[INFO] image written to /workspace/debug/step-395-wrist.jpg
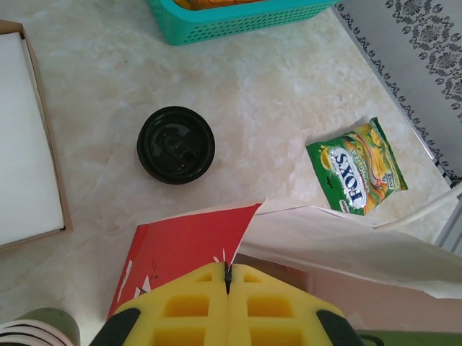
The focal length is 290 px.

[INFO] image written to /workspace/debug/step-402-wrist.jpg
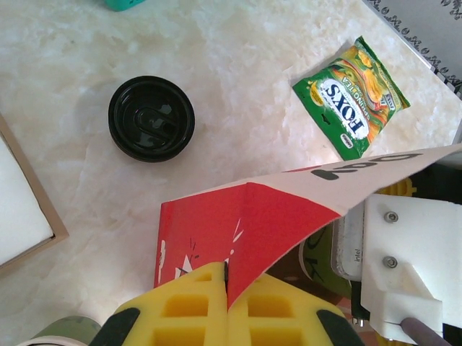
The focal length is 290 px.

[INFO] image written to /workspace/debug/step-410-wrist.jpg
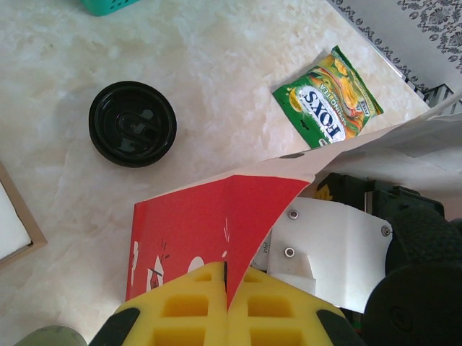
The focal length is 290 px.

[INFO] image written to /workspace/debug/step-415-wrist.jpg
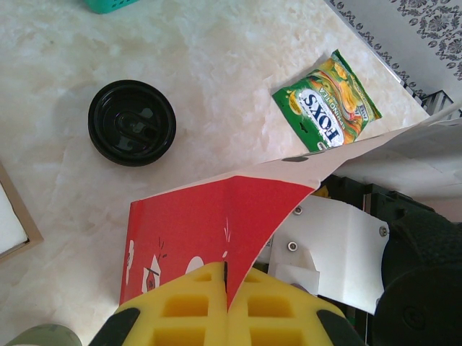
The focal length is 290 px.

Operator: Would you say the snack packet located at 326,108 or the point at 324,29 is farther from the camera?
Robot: The point at 324,29.
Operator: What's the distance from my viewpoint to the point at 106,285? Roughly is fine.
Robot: 0.29 meters.
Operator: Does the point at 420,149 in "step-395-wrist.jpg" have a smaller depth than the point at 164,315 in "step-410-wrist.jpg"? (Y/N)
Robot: N.
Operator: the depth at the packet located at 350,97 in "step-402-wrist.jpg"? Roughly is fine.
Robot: 0.40 meters.
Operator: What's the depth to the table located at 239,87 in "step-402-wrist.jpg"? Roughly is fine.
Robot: 0.38 meters.
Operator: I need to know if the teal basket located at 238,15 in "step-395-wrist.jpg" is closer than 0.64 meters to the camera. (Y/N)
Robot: Y.
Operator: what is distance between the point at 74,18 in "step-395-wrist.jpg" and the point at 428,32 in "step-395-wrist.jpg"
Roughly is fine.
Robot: 0.59 meters.
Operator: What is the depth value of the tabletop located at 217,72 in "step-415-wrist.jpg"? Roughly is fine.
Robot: 0.39 meters.
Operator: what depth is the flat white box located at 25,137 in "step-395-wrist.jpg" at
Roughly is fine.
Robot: 0.26 meters.
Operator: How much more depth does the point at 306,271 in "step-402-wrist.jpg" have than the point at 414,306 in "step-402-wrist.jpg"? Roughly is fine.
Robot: 0.17 meters.
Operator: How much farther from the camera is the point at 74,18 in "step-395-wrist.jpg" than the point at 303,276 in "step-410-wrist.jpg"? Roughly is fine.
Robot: 0.22 meters.
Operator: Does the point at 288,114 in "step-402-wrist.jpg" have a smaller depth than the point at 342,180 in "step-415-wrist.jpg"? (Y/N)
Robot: N.
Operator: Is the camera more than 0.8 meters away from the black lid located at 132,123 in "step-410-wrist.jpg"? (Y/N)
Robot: N.
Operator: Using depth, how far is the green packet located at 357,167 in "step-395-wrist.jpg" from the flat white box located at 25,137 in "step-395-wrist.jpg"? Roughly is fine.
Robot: 0.43 meters.
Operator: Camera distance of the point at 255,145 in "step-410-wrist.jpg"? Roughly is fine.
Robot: 0.39 meters.
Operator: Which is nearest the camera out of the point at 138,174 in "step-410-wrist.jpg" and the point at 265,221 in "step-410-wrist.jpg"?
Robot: The point at 265,221 in "step-410-wrist.jpg".
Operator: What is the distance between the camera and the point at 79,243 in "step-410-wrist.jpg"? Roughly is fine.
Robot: 0.29 meters.
